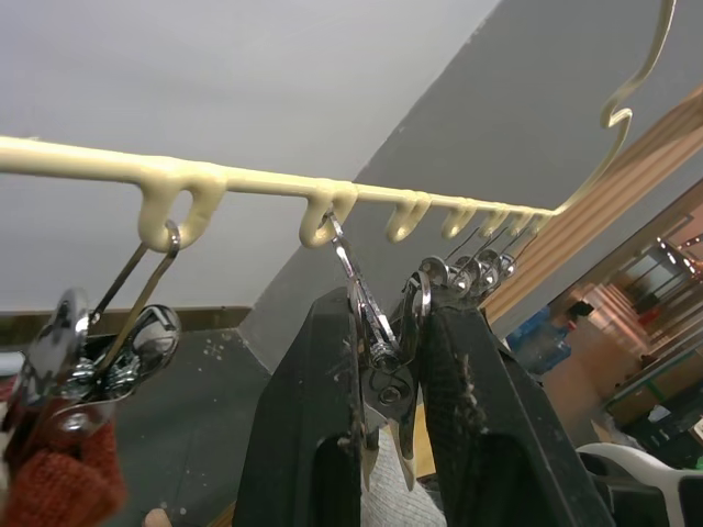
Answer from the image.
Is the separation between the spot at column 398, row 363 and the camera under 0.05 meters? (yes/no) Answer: no
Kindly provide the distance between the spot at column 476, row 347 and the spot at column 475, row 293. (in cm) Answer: I'd say 6 centimeters.
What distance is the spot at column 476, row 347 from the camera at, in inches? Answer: 3 inches.
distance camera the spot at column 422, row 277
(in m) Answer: It's roughly 0.09 meters from the lens.
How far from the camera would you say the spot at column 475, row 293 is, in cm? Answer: Looks like 13 centimeters.
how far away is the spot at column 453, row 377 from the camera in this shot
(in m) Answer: Roughly 0.07 meters.
